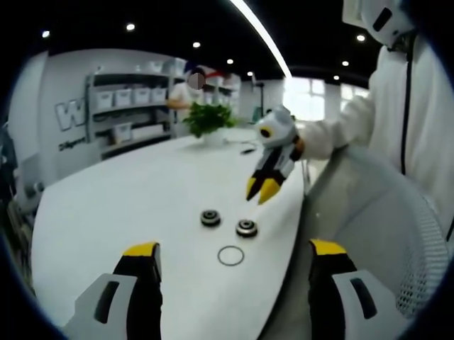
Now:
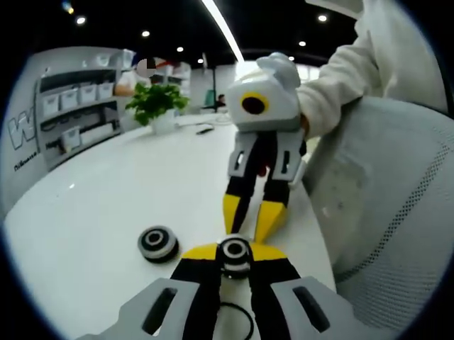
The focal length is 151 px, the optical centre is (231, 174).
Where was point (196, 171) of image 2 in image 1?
[236, 184]
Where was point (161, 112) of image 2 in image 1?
[213, 129]
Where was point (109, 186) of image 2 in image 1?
[175, 184]
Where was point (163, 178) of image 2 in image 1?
[214, 185]
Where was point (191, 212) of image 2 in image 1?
[229, 207]
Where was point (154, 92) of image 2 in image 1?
[208, 112]
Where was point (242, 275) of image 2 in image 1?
[247, 235]
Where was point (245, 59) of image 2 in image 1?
[292, 75]
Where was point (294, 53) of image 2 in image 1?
[338, 72]
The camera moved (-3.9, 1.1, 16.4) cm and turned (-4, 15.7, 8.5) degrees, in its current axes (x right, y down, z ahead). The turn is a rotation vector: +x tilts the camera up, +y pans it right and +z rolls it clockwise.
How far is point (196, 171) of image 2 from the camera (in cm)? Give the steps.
Same point in image 1: (236, 184)
Lens distortion: small
Without the rotation = (236, 184) rotated by (4, -15.7, -8.5) degrees = (195, 176)
Shift in y = 176 - 171 = 5 px, too small to triangulate
Depth by eye ~ 30.4 cm
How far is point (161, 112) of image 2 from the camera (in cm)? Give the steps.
Same point in image 1: (213, 129)
Lens distortion: too large to triangulate
Depth by eye ~ 66.3 cm
